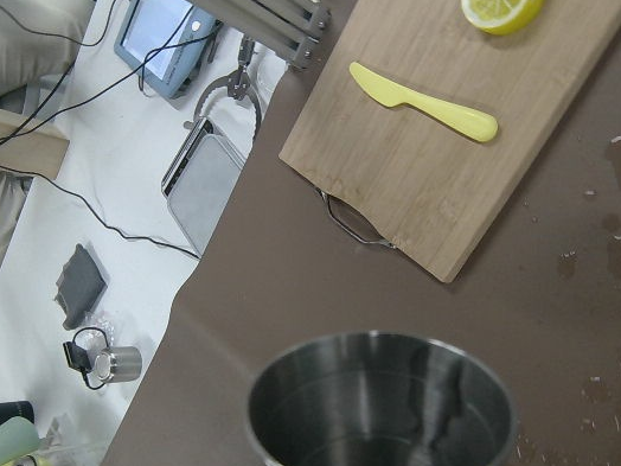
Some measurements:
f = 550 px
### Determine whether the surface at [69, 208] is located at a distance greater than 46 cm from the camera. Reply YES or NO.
YES

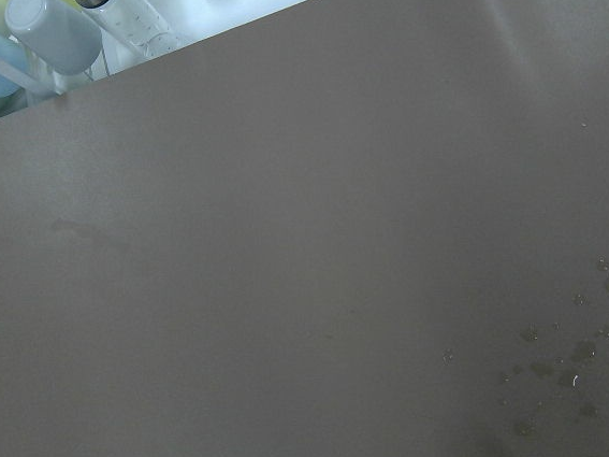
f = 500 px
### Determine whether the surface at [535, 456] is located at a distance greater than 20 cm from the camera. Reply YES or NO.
YES

